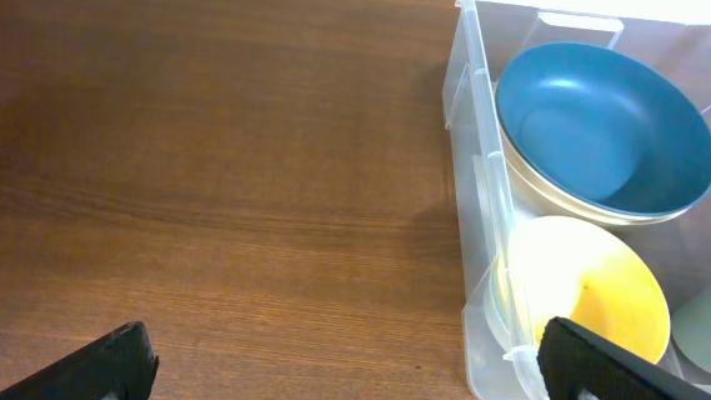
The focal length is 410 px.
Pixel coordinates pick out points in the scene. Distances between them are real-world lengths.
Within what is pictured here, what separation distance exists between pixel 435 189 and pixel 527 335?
217 millimetres

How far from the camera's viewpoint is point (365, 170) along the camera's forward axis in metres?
0.42

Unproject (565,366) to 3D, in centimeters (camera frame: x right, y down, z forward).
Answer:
(4.5, 3.6, 8.6)

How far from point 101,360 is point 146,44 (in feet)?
1.70

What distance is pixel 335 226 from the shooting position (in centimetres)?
38.2

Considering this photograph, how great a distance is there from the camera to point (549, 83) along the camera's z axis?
438 mm

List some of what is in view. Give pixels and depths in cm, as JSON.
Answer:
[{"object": "cream bowl", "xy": [550, 200], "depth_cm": 34.5}]

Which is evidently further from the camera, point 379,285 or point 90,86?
point 90,86

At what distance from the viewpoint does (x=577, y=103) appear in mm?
443

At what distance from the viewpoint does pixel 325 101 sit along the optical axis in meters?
0.47

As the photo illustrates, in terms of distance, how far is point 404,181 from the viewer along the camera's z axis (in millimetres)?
416

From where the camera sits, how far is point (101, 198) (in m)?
0.38

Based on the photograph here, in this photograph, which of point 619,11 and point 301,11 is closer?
point 301,11

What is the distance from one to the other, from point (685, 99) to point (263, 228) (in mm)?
430

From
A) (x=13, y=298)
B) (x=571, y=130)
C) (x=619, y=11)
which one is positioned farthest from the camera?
(x=619, y=11)

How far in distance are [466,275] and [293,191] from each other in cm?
18.0

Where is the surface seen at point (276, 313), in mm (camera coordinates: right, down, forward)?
(-65, 94, 336)

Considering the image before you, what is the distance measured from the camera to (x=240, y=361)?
0.31 meters
